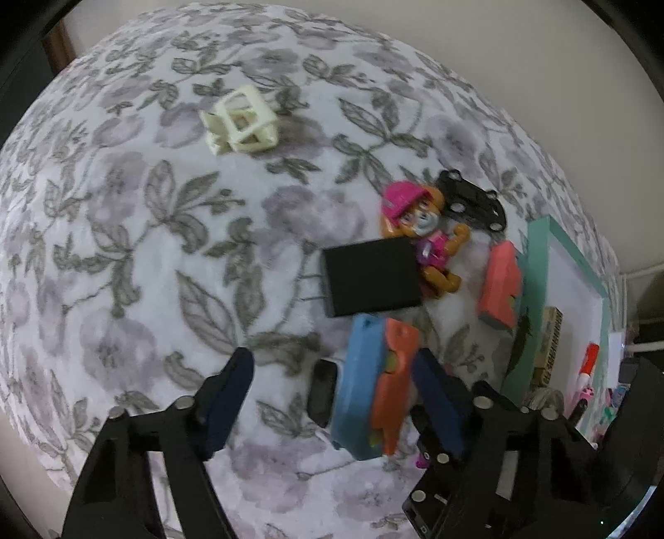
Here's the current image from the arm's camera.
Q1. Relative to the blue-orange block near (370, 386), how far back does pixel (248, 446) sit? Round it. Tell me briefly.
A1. Depth difference is 1 in.

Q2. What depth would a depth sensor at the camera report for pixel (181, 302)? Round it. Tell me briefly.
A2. Estimated at 5 in.

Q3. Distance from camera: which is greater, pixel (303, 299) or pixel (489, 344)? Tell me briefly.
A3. pixel (489, 344)

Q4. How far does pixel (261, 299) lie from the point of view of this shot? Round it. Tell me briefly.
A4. Roughly 6 in from the viewpoint.

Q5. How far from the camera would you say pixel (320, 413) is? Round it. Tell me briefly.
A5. Somewhere near 5 in.

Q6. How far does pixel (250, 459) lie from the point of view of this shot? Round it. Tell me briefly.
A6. Depth: 5 in.

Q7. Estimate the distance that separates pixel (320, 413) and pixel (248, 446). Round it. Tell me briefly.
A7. Straight line: 2 in.

